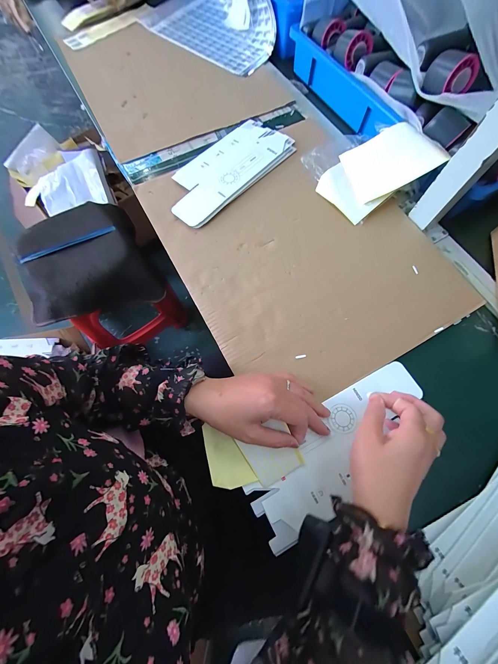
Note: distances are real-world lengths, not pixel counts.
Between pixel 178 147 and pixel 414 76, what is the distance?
43.4 centimetres

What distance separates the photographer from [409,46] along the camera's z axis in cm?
42.2

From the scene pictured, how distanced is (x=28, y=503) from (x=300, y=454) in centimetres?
27.3

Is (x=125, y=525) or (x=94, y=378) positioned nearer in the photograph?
(x=125, y=525)

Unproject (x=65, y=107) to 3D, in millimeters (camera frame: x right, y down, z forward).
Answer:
(-1254, -1535, 1774)

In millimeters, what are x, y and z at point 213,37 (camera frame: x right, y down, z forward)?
(-93, -767, 675)

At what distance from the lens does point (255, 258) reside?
0.44m

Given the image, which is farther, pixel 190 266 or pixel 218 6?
pixel 218 6

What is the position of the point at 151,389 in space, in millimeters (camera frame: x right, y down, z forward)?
(-121, 71, 322)

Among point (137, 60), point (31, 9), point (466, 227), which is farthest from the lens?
point (31, 9)

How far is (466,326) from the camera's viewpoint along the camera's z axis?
0.41 m

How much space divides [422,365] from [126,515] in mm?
416

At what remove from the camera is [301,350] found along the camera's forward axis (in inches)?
15.28

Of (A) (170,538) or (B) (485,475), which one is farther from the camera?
(B) (485,475)

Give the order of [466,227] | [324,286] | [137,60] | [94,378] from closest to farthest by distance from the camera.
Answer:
[94,378], [324,286], [466,227], [137,60]

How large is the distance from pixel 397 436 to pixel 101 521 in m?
0.27

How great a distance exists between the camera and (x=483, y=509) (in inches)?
12.33

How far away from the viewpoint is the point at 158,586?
8.20 inches

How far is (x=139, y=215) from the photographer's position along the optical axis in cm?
109.0

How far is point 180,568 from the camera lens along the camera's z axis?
0.755ft

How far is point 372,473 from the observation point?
0.792 ft

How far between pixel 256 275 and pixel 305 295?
0.286 feet

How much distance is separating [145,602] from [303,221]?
521 mm
